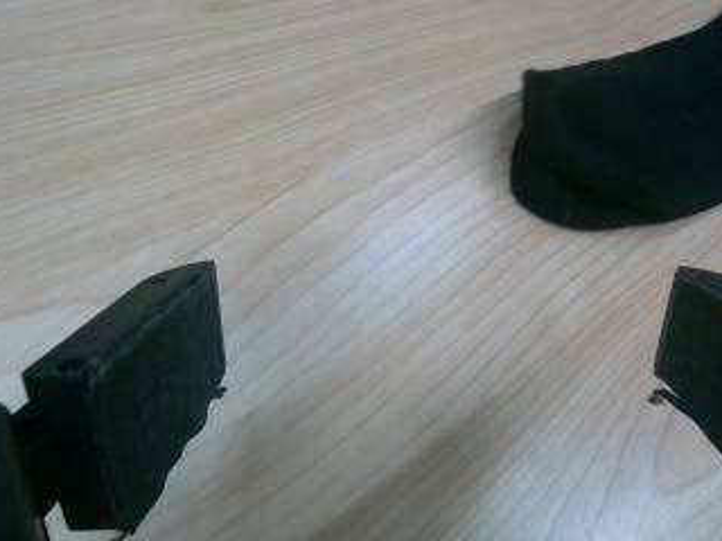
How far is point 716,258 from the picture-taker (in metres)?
0.17

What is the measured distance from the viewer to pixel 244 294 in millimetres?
136

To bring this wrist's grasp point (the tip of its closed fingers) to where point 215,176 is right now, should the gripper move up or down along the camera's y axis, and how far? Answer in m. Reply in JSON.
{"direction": "up", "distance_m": 0.037}

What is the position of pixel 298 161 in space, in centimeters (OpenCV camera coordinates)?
(-2.0, -3.6, 16.3)

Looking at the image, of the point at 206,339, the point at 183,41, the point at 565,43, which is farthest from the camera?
the point at 565,43

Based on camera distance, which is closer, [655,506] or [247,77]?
[655,506]

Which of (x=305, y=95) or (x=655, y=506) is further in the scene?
(x=305, y=95)

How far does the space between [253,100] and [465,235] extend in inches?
3.47

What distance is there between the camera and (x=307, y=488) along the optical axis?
11.3 cm

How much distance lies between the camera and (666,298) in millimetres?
154

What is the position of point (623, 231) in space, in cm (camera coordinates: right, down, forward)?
(9.3, -1.4, 16.7)

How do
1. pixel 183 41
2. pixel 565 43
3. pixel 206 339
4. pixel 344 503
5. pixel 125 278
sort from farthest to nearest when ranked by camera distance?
pixel 565 43 → pixel 183 41 → pixel 125 278 → pixel 344 503 → pixel 206 339

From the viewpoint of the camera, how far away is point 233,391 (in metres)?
0.12

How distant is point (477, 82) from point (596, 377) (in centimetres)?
12.6

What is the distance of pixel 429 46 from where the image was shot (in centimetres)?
20.6

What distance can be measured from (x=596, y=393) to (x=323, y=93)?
0.449 feet

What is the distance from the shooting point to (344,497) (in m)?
0.11

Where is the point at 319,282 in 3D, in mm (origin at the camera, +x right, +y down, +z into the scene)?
(-12, 4, 141)

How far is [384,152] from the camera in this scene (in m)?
0.17

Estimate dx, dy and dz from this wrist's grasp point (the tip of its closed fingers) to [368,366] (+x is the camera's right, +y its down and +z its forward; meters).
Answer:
(-0.015, 0.018, 0.017)

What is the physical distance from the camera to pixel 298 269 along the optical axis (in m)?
0.14

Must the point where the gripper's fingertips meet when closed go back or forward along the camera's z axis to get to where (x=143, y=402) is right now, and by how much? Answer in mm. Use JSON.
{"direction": "back", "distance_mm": 41}

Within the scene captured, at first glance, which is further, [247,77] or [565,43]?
[565,43]

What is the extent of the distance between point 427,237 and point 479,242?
0.68 inches

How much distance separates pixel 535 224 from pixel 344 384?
86 mm

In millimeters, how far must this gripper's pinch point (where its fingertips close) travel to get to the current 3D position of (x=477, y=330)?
33
